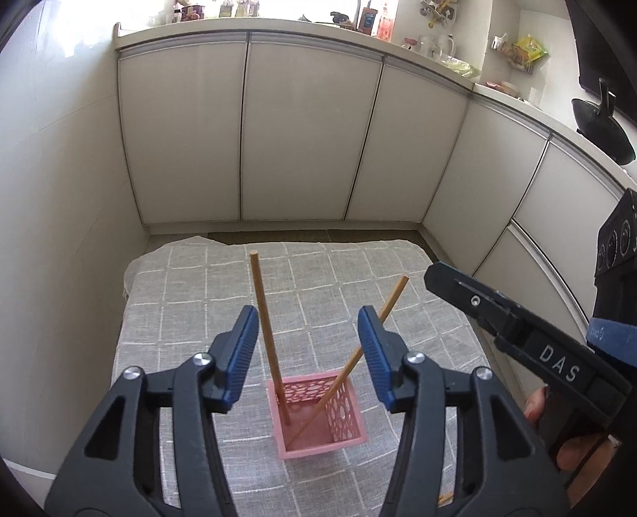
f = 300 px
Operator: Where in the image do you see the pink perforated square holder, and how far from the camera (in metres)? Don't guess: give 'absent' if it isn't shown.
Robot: (x=342, y=430), 0.198 meters
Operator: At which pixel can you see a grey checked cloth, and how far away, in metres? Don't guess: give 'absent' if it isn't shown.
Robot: (x=179, y=286), 0.354 meters
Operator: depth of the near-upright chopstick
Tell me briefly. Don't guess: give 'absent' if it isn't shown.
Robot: Roughly 0.156 meters from the viewpoint.
